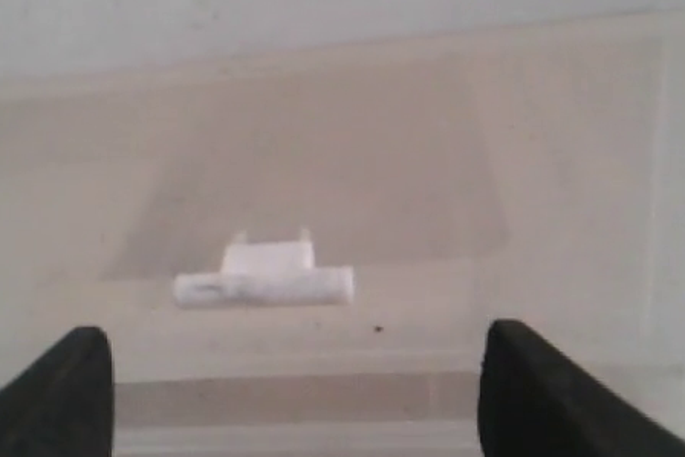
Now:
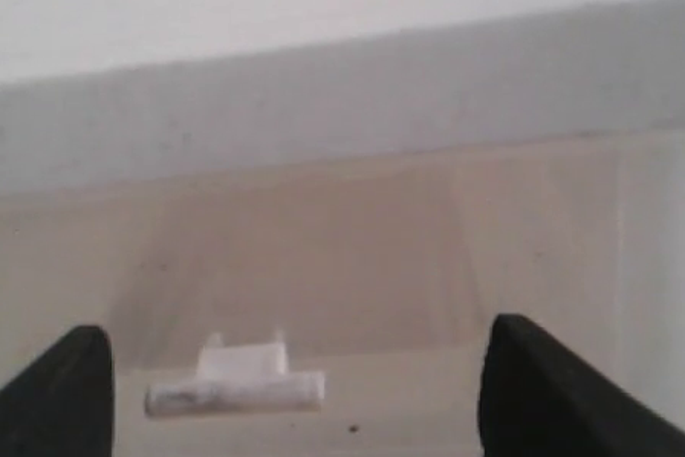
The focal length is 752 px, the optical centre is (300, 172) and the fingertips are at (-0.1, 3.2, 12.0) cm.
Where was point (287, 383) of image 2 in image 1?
[314, 278]
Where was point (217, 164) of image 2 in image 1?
[248, 46]
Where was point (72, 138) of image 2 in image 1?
[99, 17]
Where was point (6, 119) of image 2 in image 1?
out of view
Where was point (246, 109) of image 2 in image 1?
out of view
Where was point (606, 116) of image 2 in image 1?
out of view
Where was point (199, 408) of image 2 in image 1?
[225, 300]
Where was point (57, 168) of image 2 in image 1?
[83, 50]
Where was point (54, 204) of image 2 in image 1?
[80, 88]
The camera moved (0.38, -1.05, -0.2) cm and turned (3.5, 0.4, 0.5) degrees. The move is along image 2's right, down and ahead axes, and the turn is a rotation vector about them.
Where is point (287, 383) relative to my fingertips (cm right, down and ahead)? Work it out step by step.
Same point in image 1: (314, 278)
Lens distortion: small
Without the rotation = (314, 278) rotated by (-3.5, -0.4, -0.5) degrees = (310, 325)
Disparity in y = 325 − 383 = -58 px
Pixels from centre = 325 − 172 = 153 px
Depth = (focal length × move down − pixels from centre × move ahead) / disparity = (752 × (-1.05) − 153 × (-0.2)) / (-58) = (-789.6 − (-30.6)) / (-58) = -759 / (-58) = 13.1 cm
Right of the camera = (x − centre x) × depth / focal length = (287 − 300) × 13.1 / 752 = -0.2 cm
Down from the camera = (y − centre y) × depth / focal length = (383 − 172) × 13.1 / 752 = 3.7 cm
Offset = (right, down, depth) − fingertips = (-0.2, 3.7, 13.1) − (-0.1, 3.2, 12.0) = (-0.1, 0.5, 1.1) cm
Between the fingers? maybe
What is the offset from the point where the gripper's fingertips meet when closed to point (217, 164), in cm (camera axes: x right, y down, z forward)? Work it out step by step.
Same point in image 1: (248, 46)
Lens distortion: small
Without the rotation = (248, 46) rotated by (-3.5, -0.4, -0.5) degrees = (242, 93)
Disparity in y = 93 − 164 = -71 px
Pixels from centre = 93 − 172 = -79 px
Depth = (focal length × move down − pixels from centre × move ahead) / disparity = (752 × (-1.05) − (-79) × (-0.2)) / (-71) = (-789.6 − 15.8) / (-71) = -805.4 / (-71) = 11.3 cm
Right of the camera = (x − centre x) × depth / focal length = (217 − 300) × 11.3 / 752 = -1.2 cm
Down from the camera = (y − centre y) × depth / focal length = (164 − 172) × 11.3 / 752 = -0.1 cm
Offset = (right, down, depth) − fingertips = (-1.2, -0.1, 11.3) − (-0.1, 3.2, 12.0) = (-1.1, -3.3, -0.7) cm
Between the fingers? no
